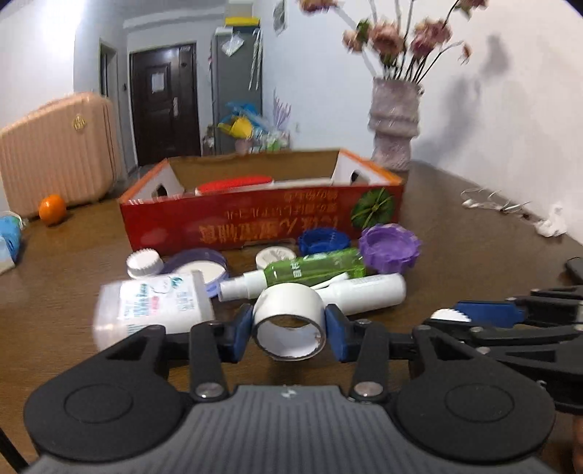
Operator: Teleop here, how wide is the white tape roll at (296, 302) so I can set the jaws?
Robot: Looks like 4 centimetres.
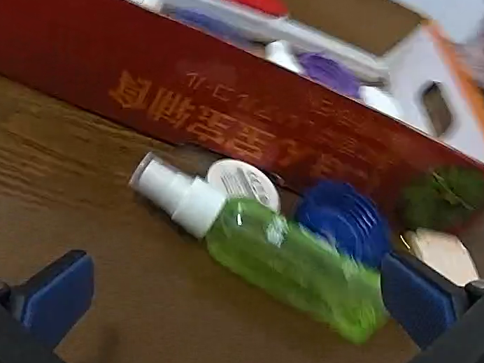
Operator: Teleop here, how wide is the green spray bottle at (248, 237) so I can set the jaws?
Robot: Looks like 3 centimetres.
